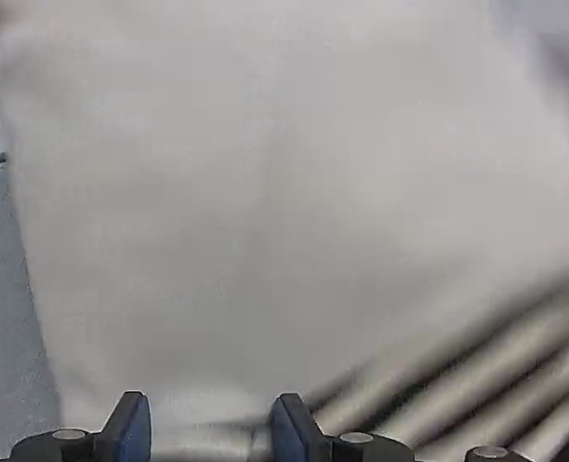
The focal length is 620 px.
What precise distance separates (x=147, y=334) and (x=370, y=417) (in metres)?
0.064

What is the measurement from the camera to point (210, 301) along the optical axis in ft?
0.554

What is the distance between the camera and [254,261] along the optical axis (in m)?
0.173

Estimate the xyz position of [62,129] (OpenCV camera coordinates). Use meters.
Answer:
(-0.064, -0.031, 0.174)

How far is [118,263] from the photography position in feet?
0.547

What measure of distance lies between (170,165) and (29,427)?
0.099 metres

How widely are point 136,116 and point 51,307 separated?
0.060 metres

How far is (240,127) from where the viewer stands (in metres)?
0.181

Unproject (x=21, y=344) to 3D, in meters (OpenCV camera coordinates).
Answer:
(-0.091, 0.039, 0.202)

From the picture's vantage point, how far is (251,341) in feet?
0.551

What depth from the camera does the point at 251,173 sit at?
178 mm

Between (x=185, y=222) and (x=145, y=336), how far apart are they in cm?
3.3

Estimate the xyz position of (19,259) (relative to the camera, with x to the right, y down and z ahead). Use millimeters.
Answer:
(-99, 10, 219)

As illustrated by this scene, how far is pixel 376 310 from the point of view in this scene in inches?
6.79

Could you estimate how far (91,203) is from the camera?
0.169 metres

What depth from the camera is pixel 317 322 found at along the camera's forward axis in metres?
0.171
